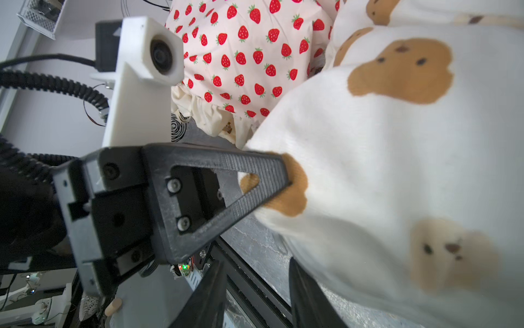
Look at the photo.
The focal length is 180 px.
Input: If you pull the fabric near x=397, y=137 toward the centre of the photo, on which side of it are you, left or right?
Output: left
Input: Does dragging the fabric near x=397, y=137 rightward take it away from the middle of the image?
Output: yes
